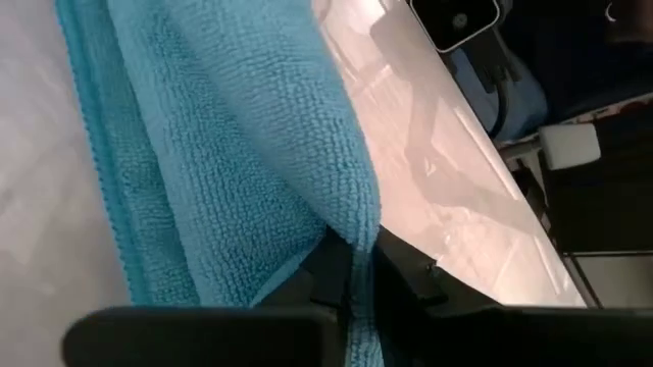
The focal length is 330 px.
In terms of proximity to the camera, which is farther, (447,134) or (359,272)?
(447,134)

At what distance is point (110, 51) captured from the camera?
12.2 centimetres

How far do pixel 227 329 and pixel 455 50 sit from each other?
227 mm

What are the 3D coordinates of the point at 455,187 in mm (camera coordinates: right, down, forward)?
(82, 0, 215)

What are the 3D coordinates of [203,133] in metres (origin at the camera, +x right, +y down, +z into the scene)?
(-0.042, -0.018, 0.111)

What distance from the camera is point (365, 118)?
185mm

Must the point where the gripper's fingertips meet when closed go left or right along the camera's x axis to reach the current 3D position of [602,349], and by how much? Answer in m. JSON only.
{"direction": "right", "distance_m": 0.020}

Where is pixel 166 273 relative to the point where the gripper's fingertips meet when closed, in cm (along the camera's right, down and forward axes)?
(-6.7, 1.2, 0.6)

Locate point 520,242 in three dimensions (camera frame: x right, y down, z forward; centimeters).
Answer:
(13.8, 4.0, 23.7)

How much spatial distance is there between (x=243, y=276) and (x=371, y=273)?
0.042m

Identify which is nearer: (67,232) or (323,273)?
(323,273)

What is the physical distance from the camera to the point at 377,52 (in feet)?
0.644

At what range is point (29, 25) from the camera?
0.111 m

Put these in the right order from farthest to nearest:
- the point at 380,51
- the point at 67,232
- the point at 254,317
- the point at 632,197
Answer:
the point at 632,197
the point at 380,51
the point at 67,232
the point at 254,317

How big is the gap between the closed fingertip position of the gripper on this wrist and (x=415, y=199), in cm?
9.6

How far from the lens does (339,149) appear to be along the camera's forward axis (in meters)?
0.096

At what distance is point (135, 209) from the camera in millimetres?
115

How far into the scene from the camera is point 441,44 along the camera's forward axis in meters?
0.215

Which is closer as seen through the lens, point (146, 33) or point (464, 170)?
point (146, 33)

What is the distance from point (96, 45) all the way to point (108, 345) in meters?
0.124

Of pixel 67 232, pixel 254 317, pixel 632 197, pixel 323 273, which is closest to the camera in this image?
pixel 254 317

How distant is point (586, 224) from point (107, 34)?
7.895 feet

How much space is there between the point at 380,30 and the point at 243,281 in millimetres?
168

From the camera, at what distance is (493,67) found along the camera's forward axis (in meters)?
0.214

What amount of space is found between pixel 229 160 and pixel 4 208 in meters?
0.066

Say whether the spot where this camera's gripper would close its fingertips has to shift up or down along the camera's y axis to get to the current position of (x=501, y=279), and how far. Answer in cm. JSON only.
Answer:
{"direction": "down", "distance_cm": 4.2}

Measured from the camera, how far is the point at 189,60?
0.114 metres
